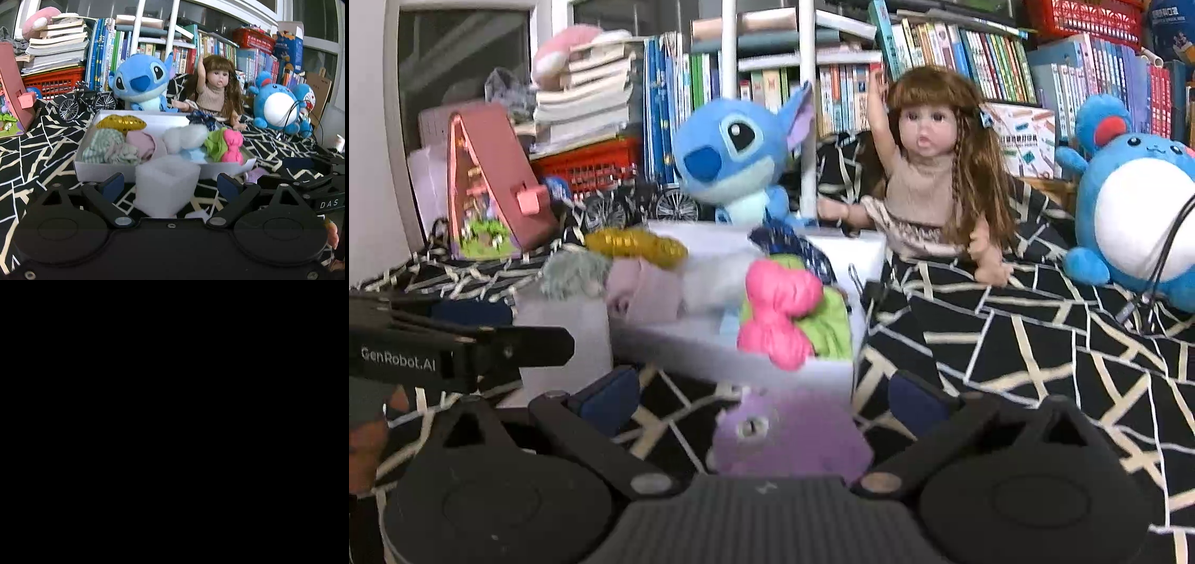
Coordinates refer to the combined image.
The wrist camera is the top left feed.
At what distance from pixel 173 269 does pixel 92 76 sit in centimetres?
49.7

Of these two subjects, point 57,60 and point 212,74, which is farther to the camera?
point 212,74

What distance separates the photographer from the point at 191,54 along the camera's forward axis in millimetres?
496

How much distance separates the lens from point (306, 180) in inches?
10.35

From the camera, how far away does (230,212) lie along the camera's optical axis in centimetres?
6.3

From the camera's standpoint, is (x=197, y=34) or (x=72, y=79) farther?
(x=197, y=34)

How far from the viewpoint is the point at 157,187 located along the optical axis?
0.494 feet

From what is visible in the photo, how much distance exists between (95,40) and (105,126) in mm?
305

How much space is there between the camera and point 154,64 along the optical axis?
1.183 ft

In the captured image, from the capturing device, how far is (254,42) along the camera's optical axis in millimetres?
584

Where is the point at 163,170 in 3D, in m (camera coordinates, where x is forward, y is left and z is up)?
(0.166, 0.009, -0.036)

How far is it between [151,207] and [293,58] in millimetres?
918

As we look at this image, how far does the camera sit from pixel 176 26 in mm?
429

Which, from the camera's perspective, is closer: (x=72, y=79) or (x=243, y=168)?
(x=243, y=168)

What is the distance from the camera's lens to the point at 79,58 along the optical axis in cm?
34.7

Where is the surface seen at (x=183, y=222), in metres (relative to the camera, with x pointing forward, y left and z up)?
(0.061, -0.005, -0.036)

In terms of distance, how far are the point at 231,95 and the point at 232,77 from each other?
0.058 meters
